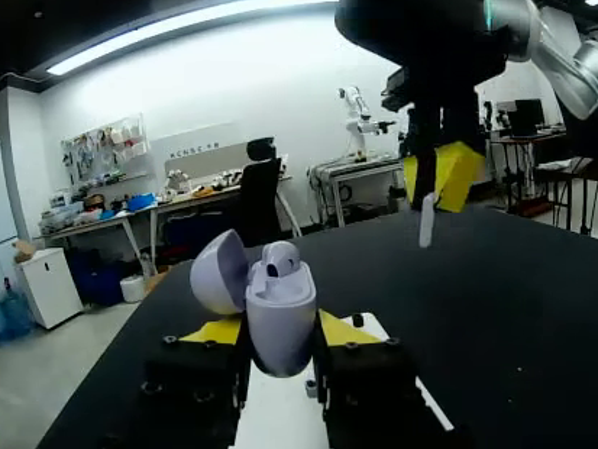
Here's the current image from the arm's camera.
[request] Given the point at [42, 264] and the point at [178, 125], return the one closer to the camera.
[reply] point at [42, 264]
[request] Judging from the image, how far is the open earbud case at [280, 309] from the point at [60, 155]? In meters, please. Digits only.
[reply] 3.99
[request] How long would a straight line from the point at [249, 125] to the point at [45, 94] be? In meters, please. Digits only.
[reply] 2.78
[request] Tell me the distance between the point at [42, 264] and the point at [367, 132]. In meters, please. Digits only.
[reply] 3.09
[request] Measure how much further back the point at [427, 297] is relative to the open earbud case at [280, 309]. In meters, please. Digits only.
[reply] 0.23
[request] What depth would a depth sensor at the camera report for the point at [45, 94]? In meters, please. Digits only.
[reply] 2.60
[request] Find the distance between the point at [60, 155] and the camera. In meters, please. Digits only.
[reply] 2.77
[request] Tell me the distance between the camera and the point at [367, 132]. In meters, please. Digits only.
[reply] 2.66
